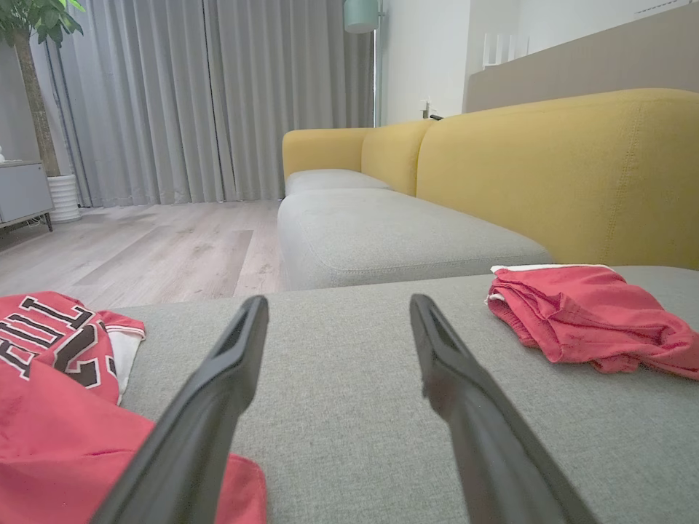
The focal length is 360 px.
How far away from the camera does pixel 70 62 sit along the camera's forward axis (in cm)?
310.6

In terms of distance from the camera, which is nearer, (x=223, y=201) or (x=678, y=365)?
(x=678, y=365)

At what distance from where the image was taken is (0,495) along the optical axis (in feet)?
0.52

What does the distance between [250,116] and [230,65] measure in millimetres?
485

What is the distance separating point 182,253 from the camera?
6.445ft

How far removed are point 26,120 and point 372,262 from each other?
140.64 inches

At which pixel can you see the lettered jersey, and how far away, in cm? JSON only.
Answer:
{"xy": [2, 394], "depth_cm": 22.0}

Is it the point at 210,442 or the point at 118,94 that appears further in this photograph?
the point at 118,94

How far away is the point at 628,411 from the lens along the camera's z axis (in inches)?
10.18

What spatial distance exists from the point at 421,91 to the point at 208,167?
223.0 cm

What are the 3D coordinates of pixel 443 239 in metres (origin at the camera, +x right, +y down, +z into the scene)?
(0.210, -0.051, 0.814)

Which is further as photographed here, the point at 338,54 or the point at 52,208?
the point at 338,54

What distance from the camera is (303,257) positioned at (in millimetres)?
859

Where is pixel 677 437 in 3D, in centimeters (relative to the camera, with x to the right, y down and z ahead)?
(22.7, 12.1, 23.7)

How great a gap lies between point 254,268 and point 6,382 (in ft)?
4.92

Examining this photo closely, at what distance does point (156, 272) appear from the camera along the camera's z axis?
1.67 metres

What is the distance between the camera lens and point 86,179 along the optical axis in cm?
337.4

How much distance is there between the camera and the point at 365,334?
1.176 ft
